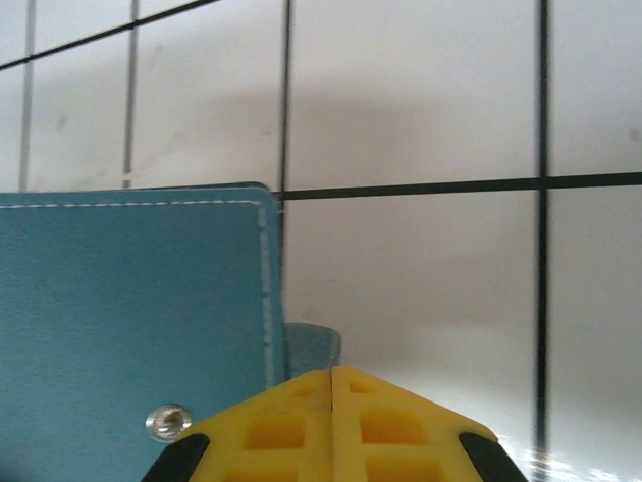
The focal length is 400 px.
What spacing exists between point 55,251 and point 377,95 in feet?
0.40

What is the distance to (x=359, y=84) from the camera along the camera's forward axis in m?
0.16

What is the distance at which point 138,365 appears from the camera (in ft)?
0.30

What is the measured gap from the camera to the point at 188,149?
7.89 inches

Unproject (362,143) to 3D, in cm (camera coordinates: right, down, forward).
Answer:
(1.6, -3.9, 16.0)

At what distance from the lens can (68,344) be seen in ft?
0.30

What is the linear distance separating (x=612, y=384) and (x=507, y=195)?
0.217 feet

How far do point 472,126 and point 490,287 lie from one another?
2.23 inches

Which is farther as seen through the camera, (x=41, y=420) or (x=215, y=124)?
(x=215, y=124)

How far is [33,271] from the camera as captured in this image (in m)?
0.09

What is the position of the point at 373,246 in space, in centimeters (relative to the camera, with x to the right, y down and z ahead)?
(2.0, 0.2, 15.6)

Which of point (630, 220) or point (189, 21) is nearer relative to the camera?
point (630, 220)

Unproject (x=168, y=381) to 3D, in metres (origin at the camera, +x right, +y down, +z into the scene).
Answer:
(-0.036, 0.033, 0.093)

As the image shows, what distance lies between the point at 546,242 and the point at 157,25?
0.706ft

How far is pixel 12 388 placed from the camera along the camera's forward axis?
92mm

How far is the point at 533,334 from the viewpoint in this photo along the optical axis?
0.427 ft

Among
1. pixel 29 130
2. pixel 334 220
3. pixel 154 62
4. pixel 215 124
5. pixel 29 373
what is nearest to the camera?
pixel 29 373

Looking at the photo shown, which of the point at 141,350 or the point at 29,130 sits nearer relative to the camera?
the point at 141,350

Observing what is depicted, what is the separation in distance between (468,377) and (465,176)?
0.230ft

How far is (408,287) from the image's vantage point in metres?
0.15

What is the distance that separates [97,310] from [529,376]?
0.421ft

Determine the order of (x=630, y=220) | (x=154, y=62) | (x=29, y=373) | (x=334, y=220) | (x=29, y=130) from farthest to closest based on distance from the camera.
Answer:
(x=29, y=130), (x=154, y=62), (x=334, y=220), (x=630, y=220), (x=29, y=373)

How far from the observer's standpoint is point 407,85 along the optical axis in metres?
0.15
